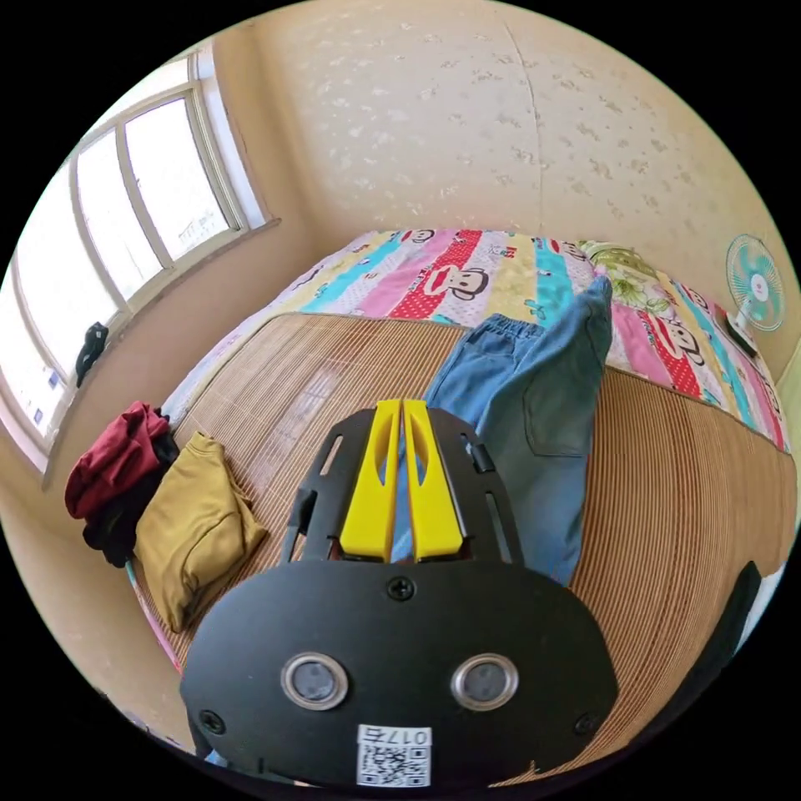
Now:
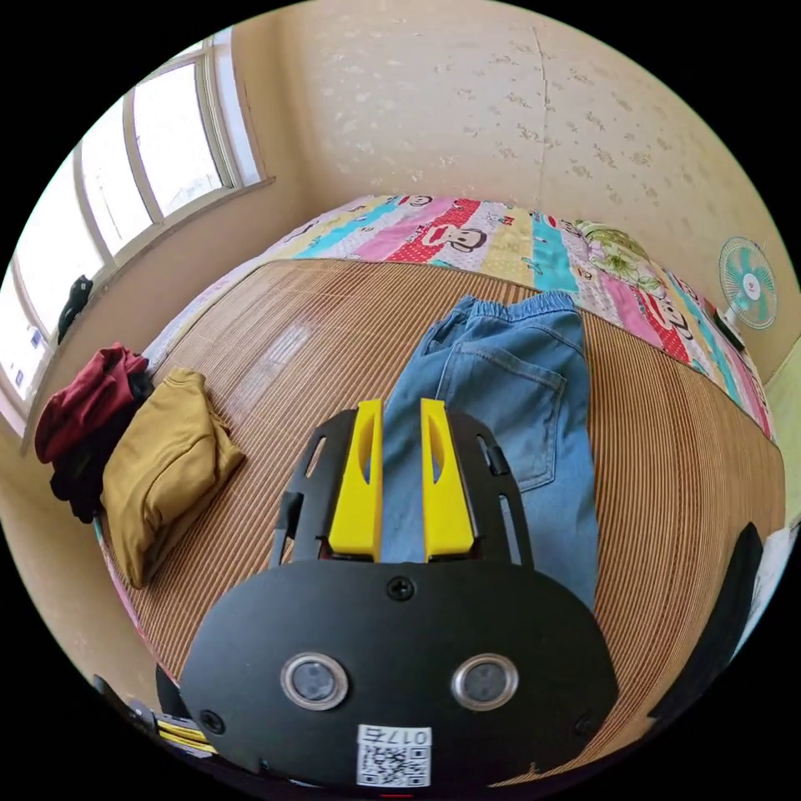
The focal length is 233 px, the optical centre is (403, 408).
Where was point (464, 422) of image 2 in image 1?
moved
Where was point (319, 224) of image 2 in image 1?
[324, 270]
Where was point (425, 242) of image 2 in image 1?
[427, 291]
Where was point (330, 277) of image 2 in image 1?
[336, 337]
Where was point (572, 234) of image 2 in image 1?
[577, 258]
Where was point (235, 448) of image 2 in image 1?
[258, 524]
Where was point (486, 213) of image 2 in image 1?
[488, 245]
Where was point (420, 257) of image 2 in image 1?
[421, 311]
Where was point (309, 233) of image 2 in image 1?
[315, 280]
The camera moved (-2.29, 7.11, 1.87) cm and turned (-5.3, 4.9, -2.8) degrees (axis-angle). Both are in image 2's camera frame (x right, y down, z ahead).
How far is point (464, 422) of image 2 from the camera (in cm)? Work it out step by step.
In image 1: it moved, so can't triangulate
Depth ≈ 10.1 cm
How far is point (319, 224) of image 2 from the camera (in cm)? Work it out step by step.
In image 1: (324, 270)
Lens distortion: too large to triangulate
Depth ≈ 69.6 cm
